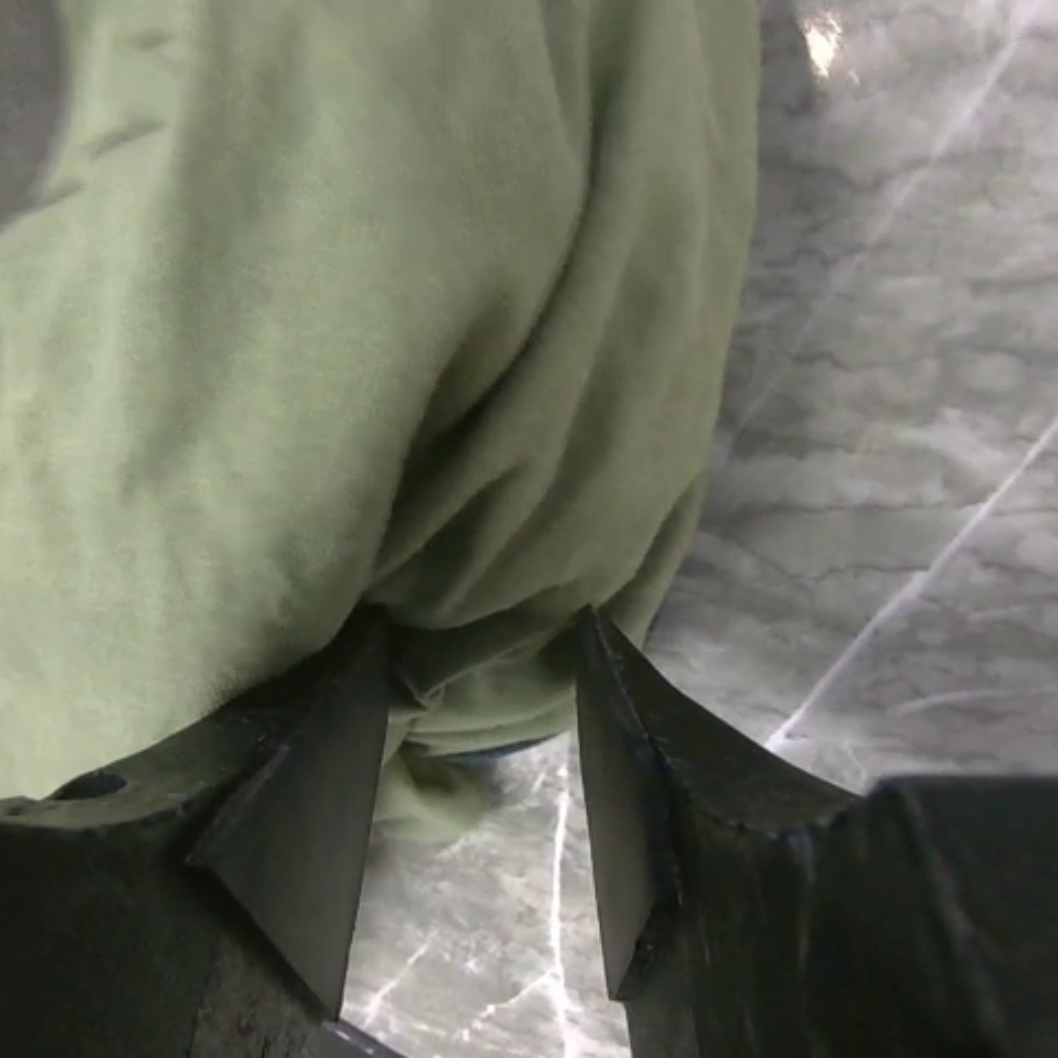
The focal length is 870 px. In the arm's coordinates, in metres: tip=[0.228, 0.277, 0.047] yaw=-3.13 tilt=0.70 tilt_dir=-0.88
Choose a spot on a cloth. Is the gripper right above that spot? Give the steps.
Cloth: pixel (221, 325)
Going straight down, the gripper lands at: (480, 632)
Offset right in the picture ≈ -0.014 m
Offset up in the picture ≈ 0.055 m
Picture right, in the arm's axes = (cos(yaw), sin(yaw)) = (cos(-3.13), sin(-3.13)) = (-1.000, -0.012)
Picture up, in the arm's axes = (-sin(yaw), cos(yaw)) = (0.012, -1.000)
Move = offset right × picture right + offset up × picture up = -0.014 × (-1.000, -0.012) + 0.055 × (0.012, -1.000) = (0.015, -0.055) m
Goal = tip + move = (0.228, 0.277) + (0.015, -0.055) = (0.243, 0.222) m
Distance to move = √(0.015² + (-0.055)²) = 0.057 m
Lined up (within 0.02 m)? 0.057 ≥ 0.02, so no
